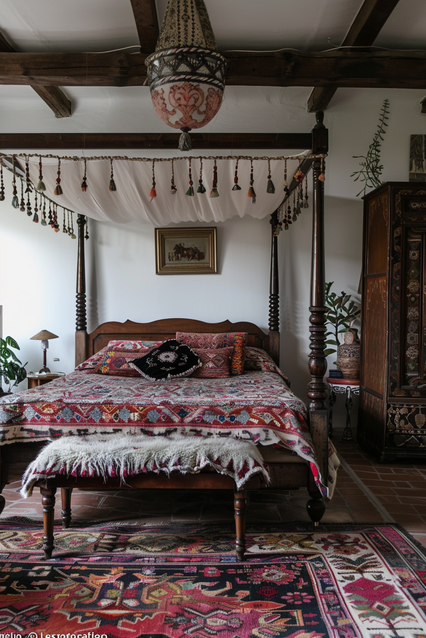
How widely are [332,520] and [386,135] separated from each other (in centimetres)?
393

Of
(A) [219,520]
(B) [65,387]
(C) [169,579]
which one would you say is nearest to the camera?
(C) [169,579]

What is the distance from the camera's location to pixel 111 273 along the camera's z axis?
5.15 metres

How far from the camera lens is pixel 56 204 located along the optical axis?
4.45 metres

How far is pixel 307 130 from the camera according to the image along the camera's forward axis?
492 cm

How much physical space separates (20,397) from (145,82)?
203 cm

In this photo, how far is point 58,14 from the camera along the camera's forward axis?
135 inches

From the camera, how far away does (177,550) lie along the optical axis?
96.7 inches

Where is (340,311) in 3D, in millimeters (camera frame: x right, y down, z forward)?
(1323, -76, 4883)

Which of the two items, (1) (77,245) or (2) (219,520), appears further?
(1) (77,245)

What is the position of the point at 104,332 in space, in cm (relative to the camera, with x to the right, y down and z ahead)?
(-115, 14, 500)

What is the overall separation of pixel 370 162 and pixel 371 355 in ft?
6.79

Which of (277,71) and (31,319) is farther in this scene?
(31,319)

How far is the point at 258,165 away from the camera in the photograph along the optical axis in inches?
138

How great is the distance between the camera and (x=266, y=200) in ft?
13.3

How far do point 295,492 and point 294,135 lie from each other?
8.57ft

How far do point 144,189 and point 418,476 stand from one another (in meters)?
3.18

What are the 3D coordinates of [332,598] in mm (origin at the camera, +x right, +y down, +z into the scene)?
(510, 1199, 2016)

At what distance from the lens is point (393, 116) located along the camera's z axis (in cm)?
493

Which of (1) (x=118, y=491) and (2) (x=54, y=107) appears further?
(2) (x=54, y=107)

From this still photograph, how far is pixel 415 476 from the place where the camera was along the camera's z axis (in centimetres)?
373

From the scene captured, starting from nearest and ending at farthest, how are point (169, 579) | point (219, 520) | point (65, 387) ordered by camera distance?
point (169, 579) → point (219, 520) → point (65, 387)

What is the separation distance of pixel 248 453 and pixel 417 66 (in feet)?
8.86
